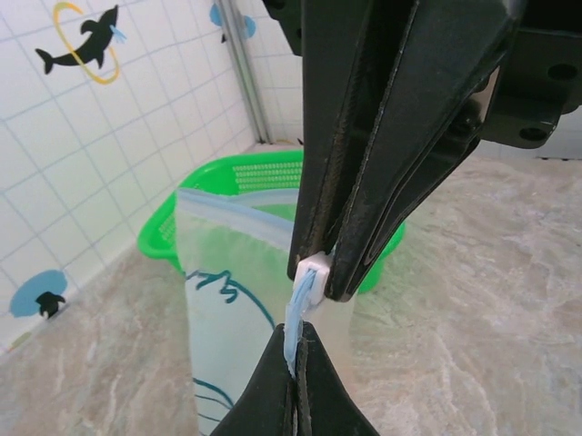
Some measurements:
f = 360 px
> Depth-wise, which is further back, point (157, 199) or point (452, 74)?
point (157, 199)
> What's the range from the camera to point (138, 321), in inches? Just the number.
20.4
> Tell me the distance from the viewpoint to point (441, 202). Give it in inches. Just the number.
22.8
